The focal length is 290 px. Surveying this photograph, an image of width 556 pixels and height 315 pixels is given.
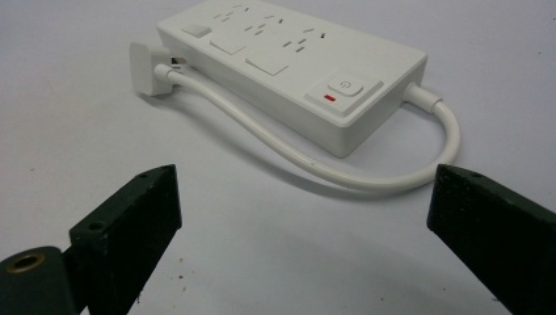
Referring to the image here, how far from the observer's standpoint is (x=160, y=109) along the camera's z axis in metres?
0.212

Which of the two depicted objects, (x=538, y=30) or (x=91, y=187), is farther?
(x=538, y=30)

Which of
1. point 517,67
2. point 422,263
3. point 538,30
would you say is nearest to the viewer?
point 422,263

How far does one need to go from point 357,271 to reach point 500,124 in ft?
0.409

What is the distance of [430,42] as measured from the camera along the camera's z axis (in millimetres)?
226

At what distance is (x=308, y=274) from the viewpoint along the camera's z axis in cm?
12.4

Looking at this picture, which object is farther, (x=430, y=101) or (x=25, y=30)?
(x=25, y=30)

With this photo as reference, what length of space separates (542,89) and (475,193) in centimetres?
16.1

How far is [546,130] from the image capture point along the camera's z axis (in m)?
0.157

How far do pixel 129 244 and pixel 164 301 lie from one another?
7.3 centimetres

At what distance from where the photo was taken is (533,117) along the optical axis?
165mm

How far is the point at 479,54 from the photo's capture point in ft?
0.685

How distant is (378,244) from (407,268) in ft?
0.048

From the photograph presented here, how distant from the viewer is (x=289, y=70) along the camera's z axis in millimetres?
182

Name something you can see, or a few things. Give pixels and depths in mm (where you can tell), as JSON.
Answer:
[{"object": "strip", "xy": [295, 62], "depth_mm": 187}, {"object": "cable", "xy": [365, 181]}]

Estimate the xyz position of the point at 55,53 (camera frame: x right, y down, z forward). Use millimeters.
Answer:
(-236, -111, 302)

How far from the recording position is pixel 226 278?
0.126 m

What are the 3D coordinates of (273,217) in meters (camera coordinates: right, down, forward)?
(-0.002, 0.030, 0.143)
